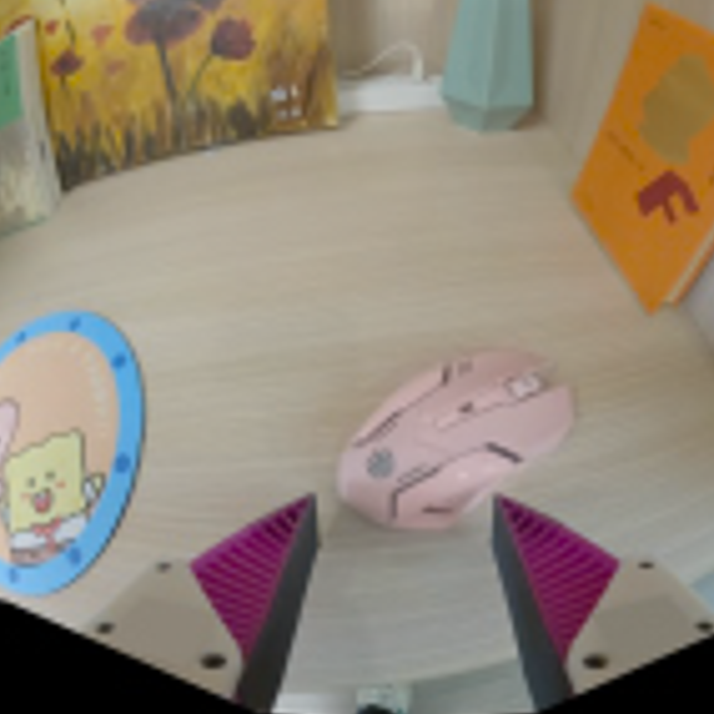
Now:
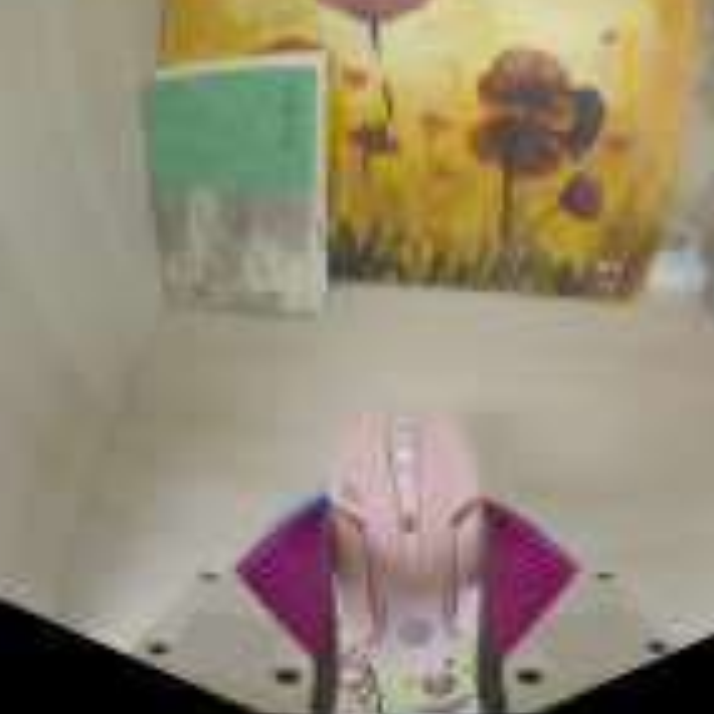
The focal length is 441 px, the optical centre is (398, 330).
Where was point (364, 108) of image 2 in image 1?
[57, 44]
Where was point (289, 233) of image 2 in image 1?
[16, 156]
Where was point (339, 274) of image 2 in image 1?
[68, 180]
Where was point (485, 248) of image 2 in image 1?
[161, 115]
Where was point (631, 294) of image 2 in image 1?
[323, 115]
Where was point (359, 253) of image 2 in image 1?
[74, 156]
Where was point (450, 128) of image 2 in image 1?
[112, 31]
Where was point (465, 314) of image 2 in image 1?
[154, 178]
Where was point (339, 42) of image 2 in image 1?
[41, 9]
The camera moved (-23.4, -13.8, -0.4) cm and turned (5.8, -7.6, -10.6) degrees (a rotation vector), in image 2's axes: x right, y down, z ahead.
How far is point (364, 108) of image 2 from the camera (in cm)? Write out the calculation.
Match in image 1: (57, 44)
Lens distortion: too large to triangulate
Depth ≈ 34.9 cm
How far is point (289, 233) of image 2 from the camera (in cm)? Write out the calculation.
Match in image 1: (16, 156)
Lens distortion: too large to triangulate
Depth ≈ 37.7 cm
